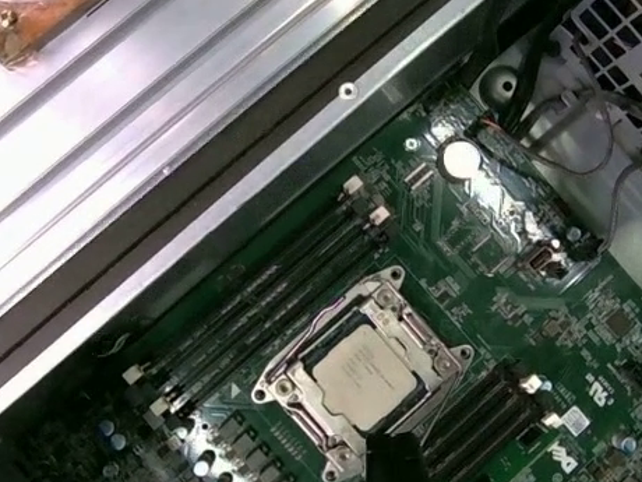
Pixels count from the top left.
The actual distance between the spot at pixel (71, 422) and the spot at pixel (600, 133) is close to 12.9 inches.
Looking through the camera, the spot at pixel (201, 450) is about 11.4 inches away.
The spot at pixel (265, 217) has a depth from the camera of 11.0 inches.
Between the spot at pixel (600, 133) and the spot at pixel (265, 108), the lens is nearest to the spot at pixel (265, 108).
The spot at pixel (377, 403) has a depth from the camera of 11.1 inches.
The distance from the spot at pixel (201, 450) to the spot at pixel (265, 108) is 8.2 inches.
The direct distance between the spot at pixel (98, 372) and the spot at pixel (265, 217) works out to 4.7 inches.
